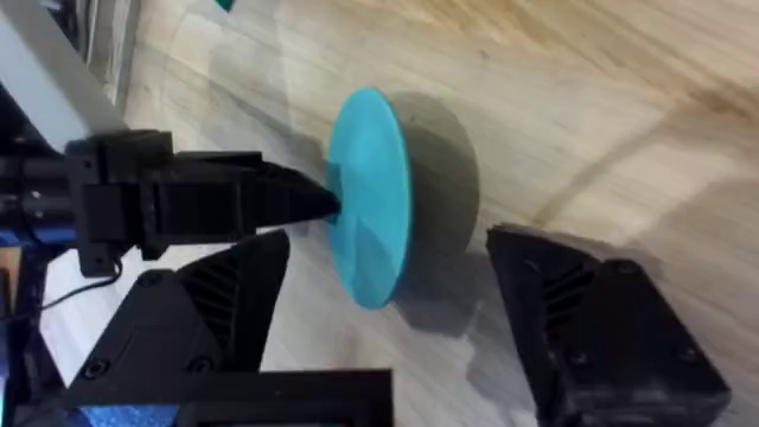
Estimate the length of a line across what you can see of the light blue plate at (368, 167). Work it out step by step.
True span ~ 11.1 cm
Opposite edges: (367, 89), (372, 307)
Span in the image = sqrt((372 - 367)**2 + (307 - 89)**2) = 218 px
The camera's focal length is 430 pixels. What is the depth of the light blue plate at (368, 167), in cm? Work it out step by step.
Depth = focal length * true span / span in the image = 430 * 11.1 / 218 = 21.9 cm
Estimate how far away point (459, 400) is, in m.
0.229
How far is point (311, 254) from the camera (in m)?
0.296
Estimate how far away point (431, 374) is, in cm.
24.0
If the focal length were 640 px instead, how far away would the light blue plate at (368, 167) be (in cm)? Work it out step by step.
Depth = focal length * true span / span in the image = 640 * 11.1 / 218 = 32.6 cm
